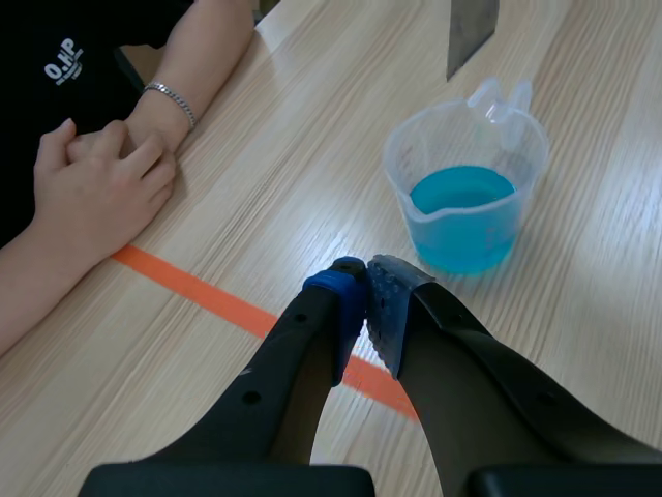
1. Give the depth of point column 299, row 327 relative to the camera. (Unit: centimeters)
Roughly 8.7 cm.
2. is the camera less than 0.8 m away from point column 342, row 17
yes
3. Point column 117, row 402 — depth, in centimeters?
Depth: 30.5 cm.
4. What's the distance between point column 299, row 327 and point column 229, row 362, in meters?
Around 0.232 m.
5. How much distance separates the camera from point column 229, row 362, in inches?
Depth: 11.8 in.
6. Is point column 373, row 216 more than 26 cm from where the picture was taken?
yes
